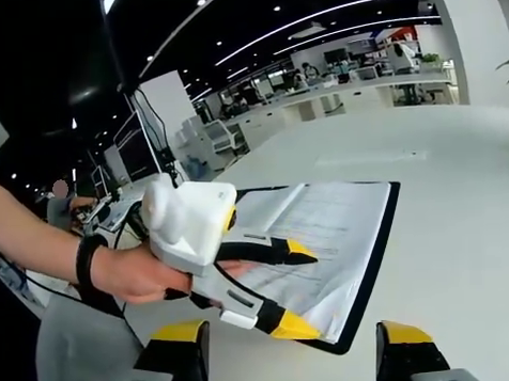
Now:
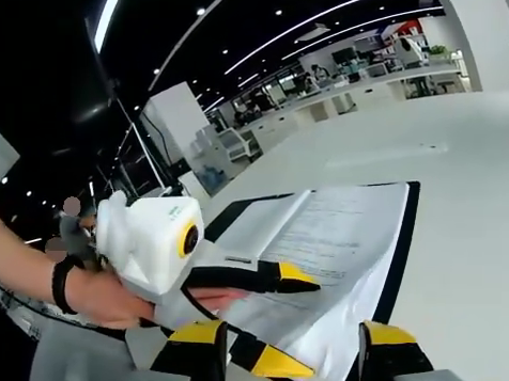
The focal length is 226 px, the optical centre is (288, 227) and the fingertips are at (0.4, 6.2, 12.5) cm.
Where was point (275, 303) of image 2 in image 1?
[279, 273]
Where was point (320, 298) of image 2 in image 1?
[317, 269]
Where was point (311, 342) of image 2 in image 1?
[313, 302]
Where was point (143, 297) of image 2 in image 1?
[182, 269]
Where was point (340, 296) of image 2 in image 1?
[334, 268]
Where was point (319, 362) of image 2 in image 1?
[325, 323]
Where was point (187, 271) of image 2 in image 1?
[219, 246]
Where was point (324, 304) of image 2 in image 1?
[321, 274]
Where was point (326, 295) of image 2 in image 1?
[322, 267]
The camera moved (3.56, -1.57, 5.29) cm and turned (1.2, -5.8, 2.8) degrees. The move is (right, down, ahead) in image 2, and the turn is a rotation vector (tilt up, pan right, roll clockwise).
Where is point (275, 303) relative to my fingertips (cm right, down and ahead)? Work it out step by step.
Match in image 1: (279, 273)
Lens distortion: small
With the camera's turn undone = (279, 273) rotated by (-1.2, 5.8, -2.8) degrees = (304, 278)
Shift in x = 304 − 275 = 29 px
Pixels from centre = 304 − 288 = 16 px
Depth = (focal length × move right − pixels from centre × move ahead) / shift = (226 × 3.56 − 16 × 5.29) / 29 = (804.56 − 84.64) / 29 = 719.92 / 29 = 24.8 cm
Right of the camera ≈ -1.5 cm
Down from the camera ≈ 8.7 cm
From the fingertips = (right, down, depth) − fingertips = (-1.5, 8.7, 24.8) − (0.4, 6.2, 12.5) = (-1.9, 2.5, 12.3) cm
Between the fingers? no
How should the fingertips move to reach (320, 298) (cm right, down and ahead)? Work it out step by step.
Match in image 1: (317, 269)
Lens distortion: too large to triangulate
Estimated depth ≈ 22.0 cm
Right of the camera ≈ 3.2 cm
Down from the camera ≈ 7.2 cm
From the fingertips = (right, down, depth) − fingertips = (3.2, 7.2, 22.0) − (0.4, 6.2, 12.5) = (2.8, 1.0, 9.5) cm
Between the fingers? no
